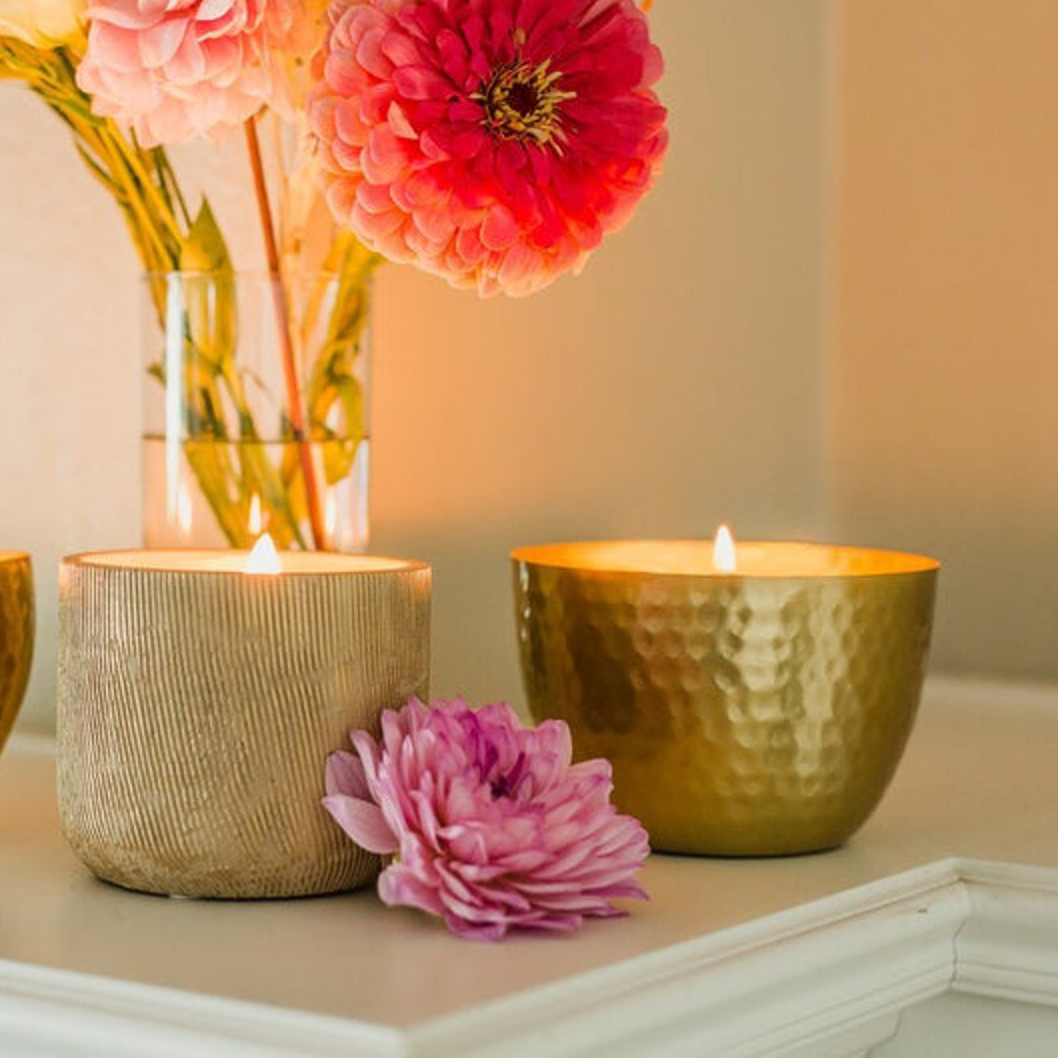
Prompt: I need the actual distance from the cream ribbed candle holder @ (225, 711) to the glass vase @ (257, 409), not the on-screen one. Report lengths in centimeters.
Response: roughly 18.5 centimetres

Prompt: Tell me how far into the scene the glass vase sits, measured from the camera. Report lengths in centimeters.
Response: roughly 111.7 centimetres

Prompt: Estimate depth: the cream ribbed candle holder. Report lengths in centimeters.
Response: roughly 95.1 centimetres

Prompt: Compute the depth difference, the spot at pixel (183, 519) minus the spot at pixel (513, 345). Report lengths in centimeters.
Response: roughly -23.4 centimetres

